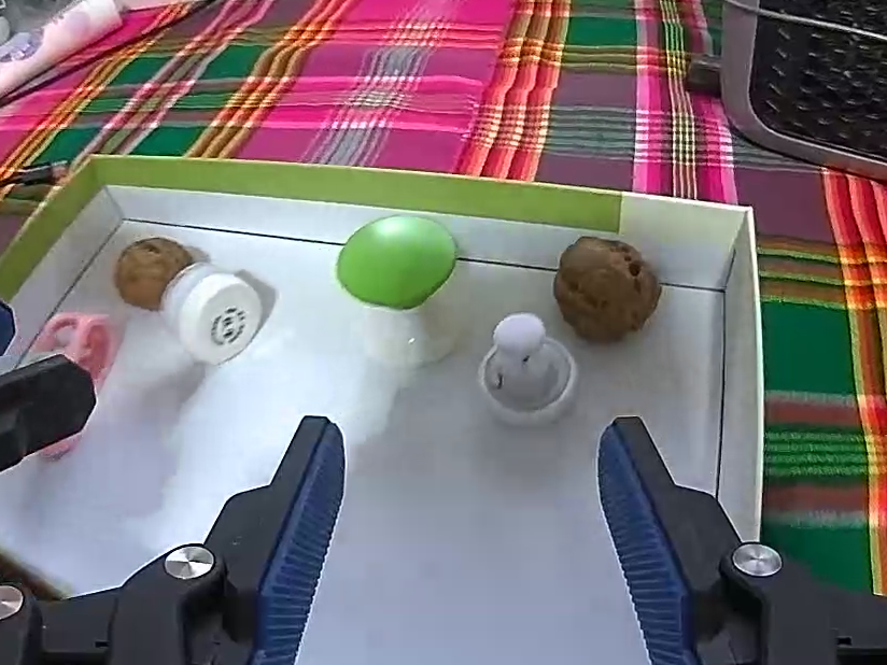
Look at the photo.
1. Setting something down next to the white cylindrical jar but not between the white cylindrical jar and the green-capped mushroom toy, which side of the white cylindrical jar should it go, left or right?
left
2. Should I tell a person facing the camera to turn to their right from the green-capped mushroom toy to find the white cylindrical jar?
yes
